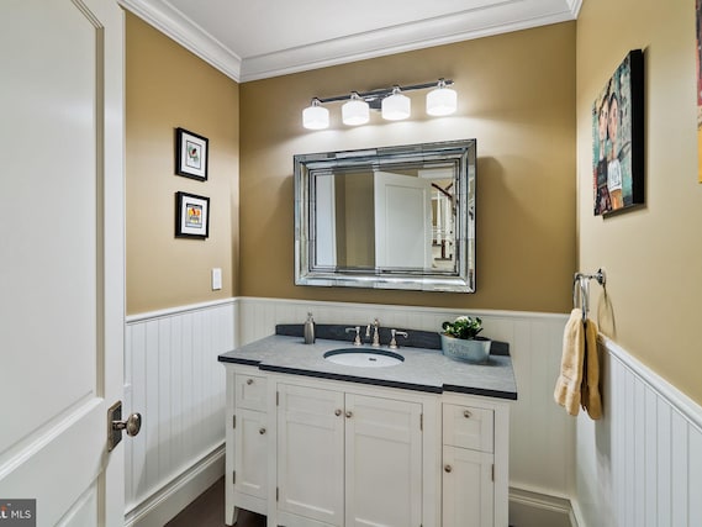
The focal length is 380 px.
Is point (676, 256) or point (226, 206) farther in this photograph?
point (226, 206)

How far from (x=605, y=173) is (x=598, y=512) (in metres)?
1.23

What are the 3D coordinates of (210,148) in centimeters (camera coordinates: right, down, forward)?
(-82, -67, 221)

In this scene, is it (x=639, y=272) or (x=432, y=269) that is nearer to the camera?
(x=639, y=272)

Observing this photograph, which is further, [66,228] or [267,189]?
[267,189]

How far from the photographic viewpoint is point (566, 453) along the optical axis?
1851 mm

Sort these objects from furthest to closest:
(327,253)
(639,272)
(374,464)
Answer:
(327,253)
(374,464)
(639,272)

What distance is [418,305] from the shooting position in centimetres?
211

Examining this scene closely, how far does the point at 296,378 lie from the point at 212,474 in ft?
3.40

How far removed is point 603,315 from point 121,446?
1.55 metres

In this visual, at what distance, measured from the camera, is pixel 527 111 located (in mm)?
1888

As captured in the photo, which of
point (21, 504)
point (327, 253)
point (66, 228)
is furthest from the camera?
point (327, 253)

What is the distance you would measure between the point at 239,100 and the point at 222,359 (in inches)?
65.7

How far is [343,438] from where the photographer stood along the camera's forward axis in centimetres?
162

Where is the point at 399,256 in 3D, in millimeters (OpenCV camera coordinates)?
(269, -42, 2139)

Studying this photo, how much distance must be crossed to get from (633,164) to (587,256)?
67 centimetres

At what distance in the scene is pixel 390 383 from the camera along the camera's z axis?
60.8 inches

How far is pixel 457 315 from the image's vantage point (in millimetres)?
2022

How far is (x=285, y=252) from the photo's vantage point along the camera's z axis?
238 centimetres

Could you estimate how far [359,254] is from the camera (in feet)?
7.30

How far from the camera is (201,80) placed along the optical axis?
7.04ft

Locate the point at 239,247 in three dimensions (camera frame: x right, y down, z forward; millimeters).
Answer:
(-729, -105, 2479)
